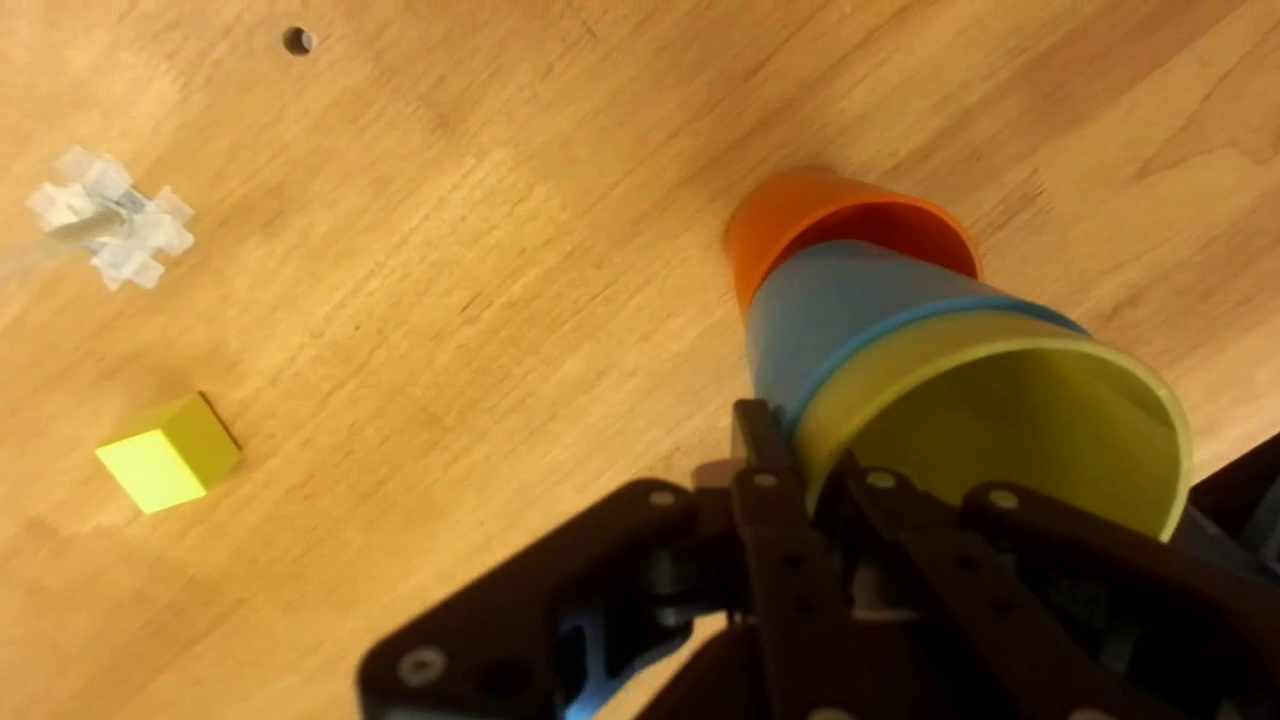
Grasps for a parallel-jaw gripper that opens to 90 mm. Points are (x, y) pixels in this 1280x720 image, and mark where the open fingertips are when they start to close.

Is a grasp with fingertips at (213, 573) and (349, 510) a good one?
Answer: No

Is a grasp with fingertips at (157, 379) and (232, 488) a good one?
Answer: Yes

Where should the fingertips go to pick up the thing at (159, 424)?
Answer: [[98, 380], [220, 505]]

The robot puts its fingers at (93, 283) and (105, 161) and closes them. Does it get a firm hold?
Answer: Yes

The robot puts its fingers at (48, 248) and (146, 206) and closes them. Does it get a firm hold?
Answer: Yes

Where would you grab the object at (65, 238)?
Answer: [[58, 192], [133, 258]]

